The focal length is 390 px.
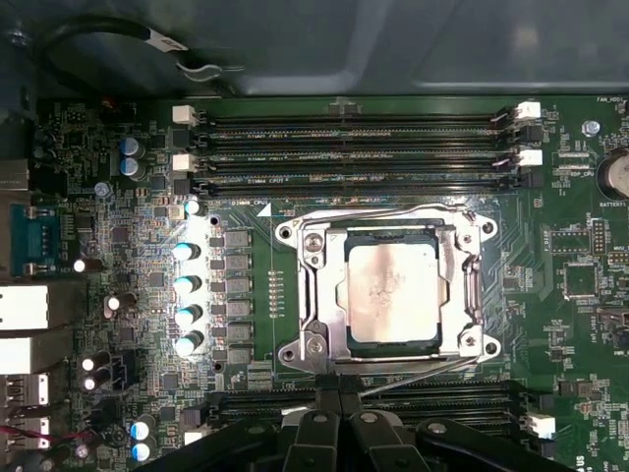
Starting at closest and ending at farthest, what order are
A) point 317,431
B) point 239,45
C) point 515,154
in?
point 317,431 → point 239,45 → point 515,154

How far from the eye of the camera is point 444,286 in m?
0.18

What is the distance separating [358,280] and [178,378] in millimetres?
94

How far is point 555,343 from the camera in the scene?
0.18 meters

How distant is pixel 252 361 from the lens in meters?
0.18

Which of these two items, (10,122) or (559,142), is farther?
(559,142)

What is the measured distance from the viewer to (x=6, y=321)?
5.73 inches

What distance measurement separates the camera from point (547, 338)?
184mm

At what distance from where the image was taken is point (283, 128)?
0.581 feet

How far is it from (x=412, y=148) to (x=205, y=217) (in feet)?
0.33

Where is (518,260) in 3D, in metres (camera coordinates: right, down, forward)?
(0.097, 0.009, 0.184)

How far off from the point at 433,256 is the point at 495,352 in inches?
2.21

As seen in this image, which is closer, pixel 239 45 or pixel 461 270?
pixel 239 45

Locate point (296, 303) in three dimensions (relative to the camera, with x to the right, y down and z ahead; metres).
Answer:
(-0.008, 0.029, 0.180)

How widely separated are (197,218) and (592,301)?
192 millimetres

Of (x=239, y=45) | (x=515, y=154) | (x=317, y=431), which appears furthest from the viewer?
(x=515, y=154)

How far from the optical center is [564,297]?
0.605 feet

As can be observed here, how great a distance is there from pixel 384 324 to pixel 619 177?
0.13m

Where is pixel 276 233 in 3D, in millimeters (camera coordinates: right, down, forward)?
(-17, -3, 178)

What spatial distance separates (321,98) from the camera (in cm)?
18.1

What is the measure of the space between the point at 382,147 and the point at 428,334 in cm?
8.8

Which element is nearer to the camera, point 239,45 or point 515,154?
point 239,45

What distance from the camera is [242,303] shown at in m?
0.17
